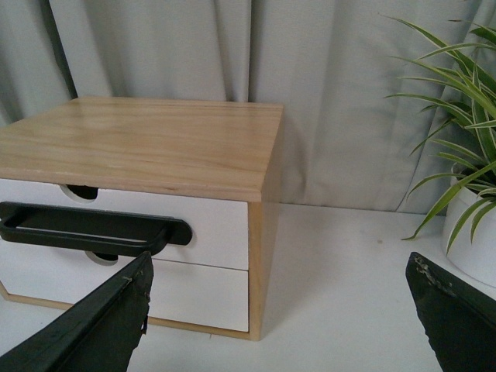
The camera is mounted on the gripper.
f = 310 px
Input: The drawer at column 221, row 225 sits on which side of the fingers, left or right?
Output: Left
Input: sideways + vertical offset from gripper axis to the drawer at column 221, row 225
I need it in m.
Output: Left 0.03 m and down 0.10 m
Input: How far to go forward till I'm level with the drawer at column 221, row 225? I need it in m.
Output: About 0.15 m
